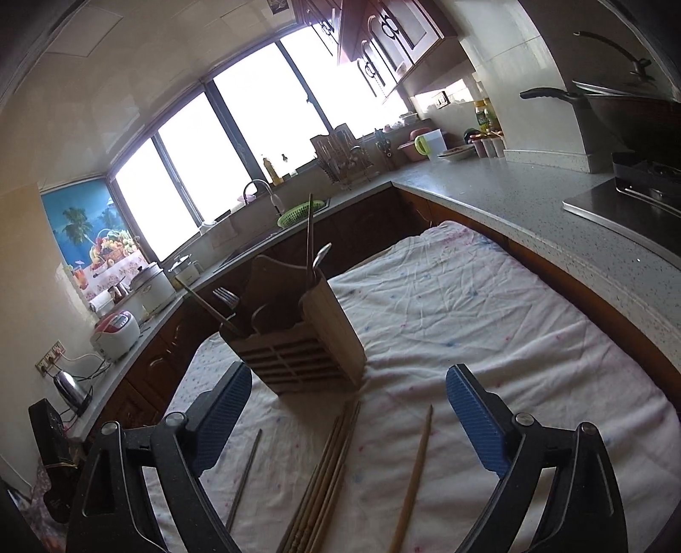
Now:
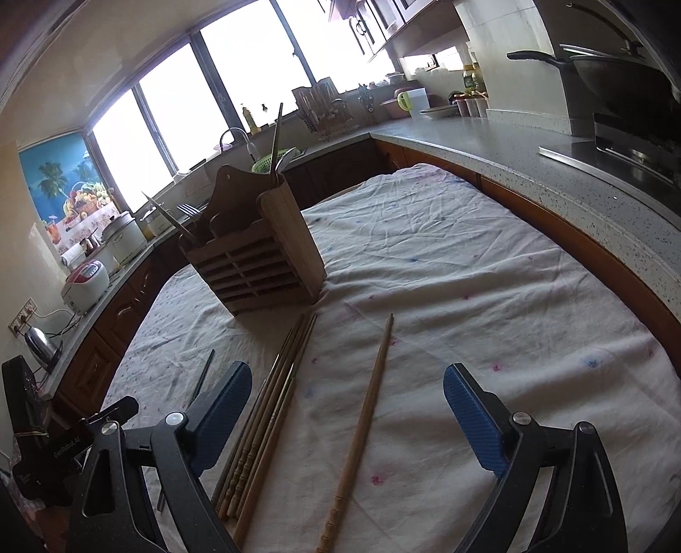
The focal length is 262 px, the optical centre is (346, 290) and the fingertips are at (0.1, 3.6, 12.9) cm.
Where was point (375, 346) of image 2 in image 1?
[417, 436]
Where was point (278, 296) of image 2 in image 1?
[322, 384]
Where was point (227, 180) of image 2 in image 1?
[263, 272]
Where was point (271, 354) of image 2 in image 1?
[320, 439]
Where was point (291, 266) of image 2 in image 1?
[335, 361]
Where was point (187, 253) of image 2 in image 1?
[230, 343]
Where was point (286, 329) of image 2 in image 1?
[332, 415]
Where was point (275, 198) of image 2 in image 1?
[316, 298]
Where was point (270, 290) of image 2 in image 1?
[314, 379]
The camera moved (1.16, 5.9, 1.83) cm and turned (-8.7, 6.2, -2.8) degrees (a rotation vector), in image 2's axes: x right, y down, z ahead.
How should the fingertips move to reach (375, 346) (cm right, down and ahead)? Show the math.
In image 1: (417, 436)
Lens distortion: too large to triangulate
Depth by eye ≈ 22.2 cm
Right of the camera ≈ 2.6 cm
Down from the camera ≈ 4.8 cm
Offset = (right, down, depth) - fingertips = (2.6, 4.8, 22.2) - (0.1, 3.6, 12.9) = (2.5, 1.2, 9.3) cm
Between the fingers? no
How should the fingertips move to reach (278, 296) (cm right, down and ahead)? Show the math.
In image 1: (322, 384)
Lens distortion: too large to triangulate
Depth by eye ≈ 30.2 cm
Right of the camera ≈ -8.0 cm
Down from the camera ≈ 0.6 cm
Offset = (right, down, depth) - fingertips = (-8.0, 0.6, 30.2) - (0.1, 3.6, 12.9) = (-8.1, -3.0, 17.3) cm
Between the fingers? no
